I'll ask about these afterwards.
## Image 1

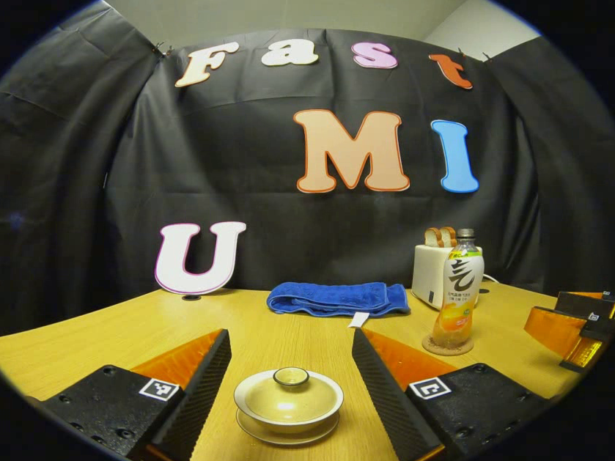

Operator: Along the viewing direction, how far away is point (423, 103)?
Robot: 27.7 inches
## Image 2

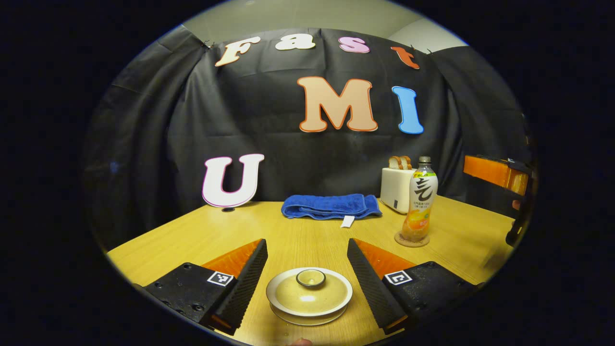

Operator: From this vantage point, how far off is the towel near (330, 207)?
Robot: 20.5 inches
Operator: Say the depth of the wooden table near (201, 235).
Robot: 11.8 inches
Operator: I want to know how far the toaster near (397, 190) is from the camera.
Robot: 19.6 inches
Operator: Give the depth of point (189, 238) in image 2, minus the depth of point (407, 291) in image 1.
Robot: -17.2 inches
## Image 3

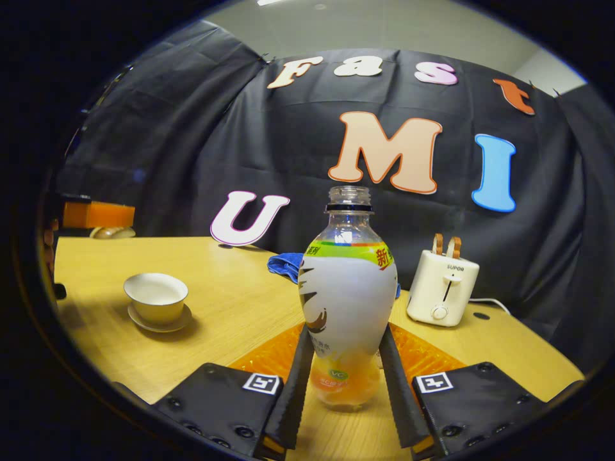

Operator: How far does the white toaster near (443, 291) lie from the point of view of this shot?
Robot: 13.1 inches
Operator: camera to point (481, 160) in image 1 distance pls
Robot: 27.2 inches
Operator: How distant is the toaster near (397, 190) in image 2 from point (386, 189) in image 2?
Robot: 3.4 inches
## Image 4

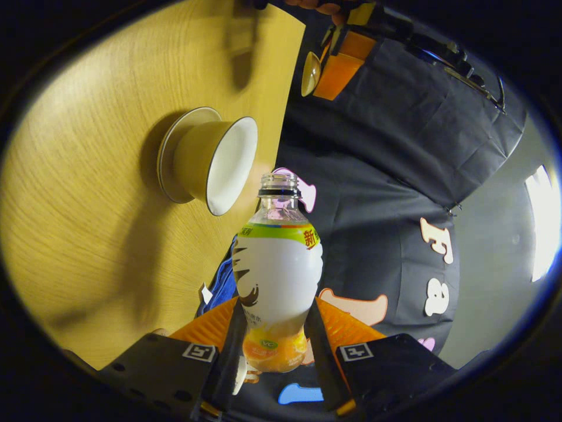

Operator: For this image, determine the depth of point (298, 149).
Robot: 35.4 inches
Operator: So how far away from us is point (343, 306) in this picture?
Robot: 23.1 inches
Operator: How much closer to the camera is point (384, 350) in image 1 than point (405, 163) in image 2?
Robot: 16.4 inches
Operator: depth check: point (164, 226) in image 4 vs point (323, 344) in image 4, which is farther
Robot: point (164, 226) in image 4
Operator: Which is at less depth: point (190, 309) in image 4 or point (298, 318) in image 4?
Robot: point (298, 318) in image 4
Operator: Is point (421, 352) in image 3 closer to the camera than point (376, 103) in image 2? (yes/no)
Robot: yes
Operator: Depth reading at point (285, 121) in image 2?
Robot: 27.3 inches
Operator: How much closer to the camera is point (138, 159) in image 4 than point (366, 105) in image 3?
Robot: 21.3 inches
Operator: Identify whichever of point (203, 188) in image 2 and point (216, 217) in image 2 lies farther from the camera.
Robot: point (203, 188) in image 2
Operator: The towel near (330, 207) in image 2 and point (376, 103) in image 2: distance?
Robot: 24.0 inches
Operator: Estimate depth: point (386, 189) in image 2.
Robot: 23.0 inches
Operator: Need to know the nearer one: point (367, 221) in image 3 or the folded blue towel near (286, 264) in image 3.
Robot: point (367, 221) in image 3
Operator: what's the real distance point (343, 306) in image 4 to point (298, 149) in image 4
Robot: 33.0 inches
